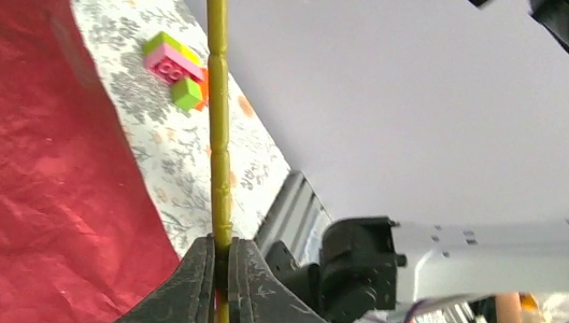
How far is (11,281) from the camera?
25.9 centimetres

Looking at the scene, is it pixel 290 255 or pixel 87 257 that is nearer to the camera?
pixel 87 257

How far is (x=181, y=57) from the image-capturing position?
523mm

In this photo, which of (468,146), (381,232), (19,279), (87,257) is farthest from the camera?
(468,146)

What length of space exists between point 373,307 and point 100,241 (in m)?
0.248

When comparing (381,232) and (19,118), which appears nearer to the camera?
(19,118)

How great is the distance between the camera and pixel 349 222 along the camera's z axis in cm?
46.0

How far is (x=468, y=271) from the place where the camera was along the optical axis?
41.7cm

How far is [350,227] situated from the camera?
45.2 cm

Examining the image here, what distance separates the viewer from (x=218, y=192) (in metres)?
0.132

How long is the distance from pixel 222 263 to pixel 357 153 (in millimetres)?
649

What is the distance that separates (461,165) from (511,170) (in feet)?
0.223

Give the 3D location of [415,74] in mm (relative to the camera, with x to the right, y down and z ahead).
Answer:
(185, -122, 694)

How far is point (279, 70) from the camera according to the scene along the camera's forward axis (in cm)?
72.8

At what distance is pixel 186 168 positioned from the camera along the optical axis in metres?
0.490

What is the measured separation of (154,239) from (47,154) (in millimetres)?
110

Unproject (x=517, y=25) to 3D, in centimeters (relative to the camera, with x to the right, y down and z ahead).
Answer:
(30.1, -17.6, 64.7)

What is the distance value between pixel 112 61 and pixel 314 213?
408mm

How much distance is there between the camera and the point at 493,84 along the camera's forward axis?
679 mm

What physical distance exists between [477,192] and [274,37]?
0.387 meters

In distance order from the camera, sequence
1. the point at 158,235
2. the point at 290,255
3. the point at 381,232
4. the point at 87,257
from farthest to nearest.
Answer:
the point at 290,255, the point at 381,232, the point at 158,235, the point at 87,257

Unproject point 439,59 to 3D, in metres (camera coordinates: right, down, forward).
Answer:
(0.214, -0.140, 0.682)

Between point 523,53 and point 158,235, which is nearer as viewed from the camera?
point 158,235
